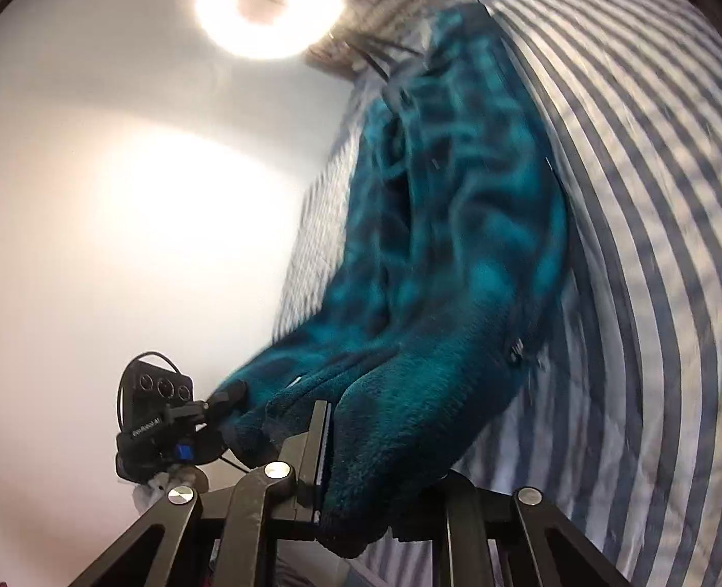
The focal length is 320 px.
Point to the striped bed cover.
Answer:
(655, 226)

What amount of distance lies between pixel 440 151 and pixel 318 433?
0.822ft

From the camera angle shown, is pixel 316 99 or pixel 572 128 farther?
pixel 316 99

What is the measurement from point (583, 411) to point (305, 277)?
0.490 meters

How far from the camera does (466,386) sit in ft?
0.268

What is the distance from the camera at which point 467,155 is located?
0.729 ft

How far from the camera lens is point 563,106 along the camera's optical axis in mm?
181

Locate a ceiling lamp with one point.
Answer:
(265, 7)

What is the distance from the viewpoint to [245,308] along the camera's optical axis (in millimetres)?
703

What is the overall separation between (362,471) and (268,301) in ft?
2.293

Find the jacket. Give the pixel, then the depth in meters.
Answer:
(449, 226), 0.221 meters

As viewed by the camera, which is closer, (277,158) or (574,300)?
(574,300)

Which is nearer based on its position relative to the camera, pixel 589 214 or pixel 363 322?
pixel 589 214

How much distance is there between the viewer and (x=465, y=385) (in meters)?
0.082

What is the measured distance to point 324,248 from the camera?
1.699 feet

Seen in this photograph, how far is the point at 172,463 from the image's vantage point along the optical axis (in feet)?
0.733

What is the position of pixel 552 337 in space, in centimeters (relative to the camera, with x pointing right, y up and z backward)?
(11.5, -2.4, -16.0)

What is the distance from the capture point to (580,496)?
10.3 cm

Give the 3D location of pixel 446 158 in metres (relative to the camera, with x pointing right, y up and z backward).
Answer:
(0.074, 0.116, -0.245)

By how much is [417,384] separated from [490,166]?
0.587ft
